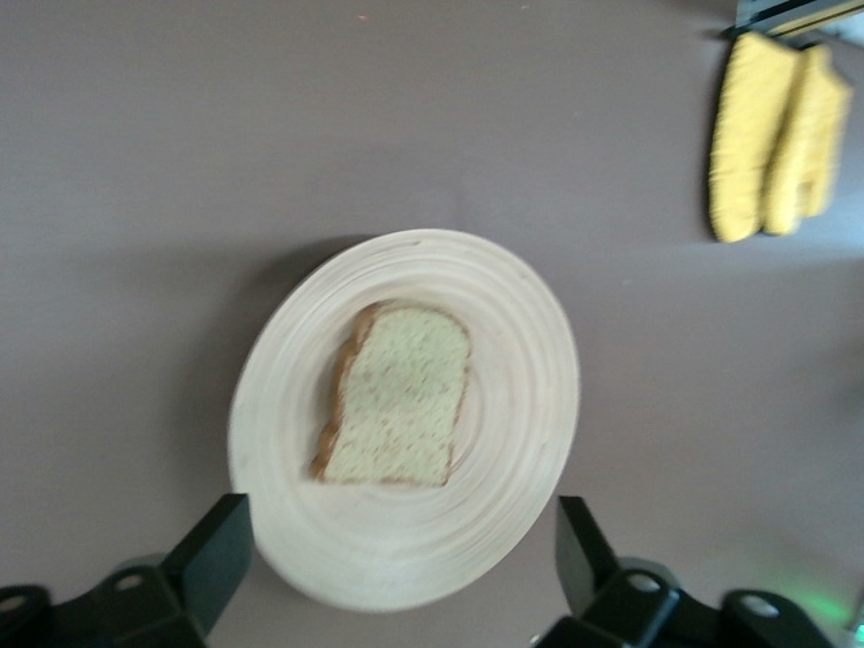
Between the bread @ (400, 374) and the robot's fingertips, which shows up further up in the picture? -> the bread @ (400, 374)
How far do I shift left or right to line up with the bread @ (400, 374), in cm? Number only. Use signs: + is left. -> 1.8
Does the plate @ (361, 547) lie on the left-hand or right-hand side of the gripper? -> left
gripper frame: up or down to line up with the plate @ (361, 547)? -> down
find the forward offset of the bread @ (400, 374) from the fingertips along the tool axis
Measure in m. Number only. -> 0.239
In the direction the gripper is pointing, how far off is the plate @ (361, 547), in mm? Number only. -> 242
